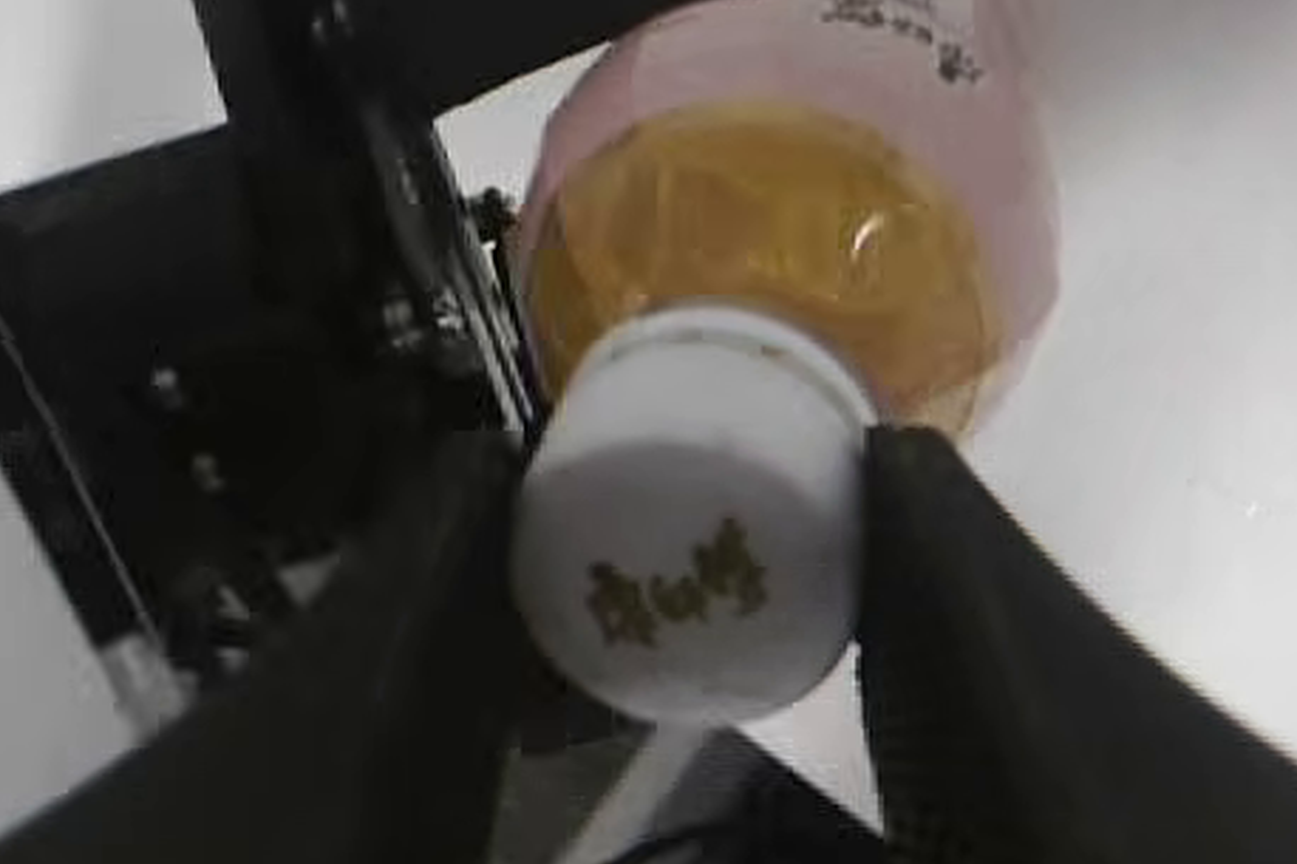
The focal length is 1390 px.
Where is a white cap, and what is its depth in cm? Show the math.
Pixel: (689, 562)
Edge pixels: (670, 720), (712, 306)
Apparent size = sqrt((712 - 670)**2 + (720 - 306)**2) = 416 px
Actual size ~ 3.6 cm
Depth = focal length * actual size / apparent size = 1390 * 3.6 / 416 = 12.0 cm
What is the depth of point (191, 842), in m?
0.065
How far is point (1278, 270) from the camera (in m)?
0.285
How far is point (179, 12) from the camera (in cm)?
46.7
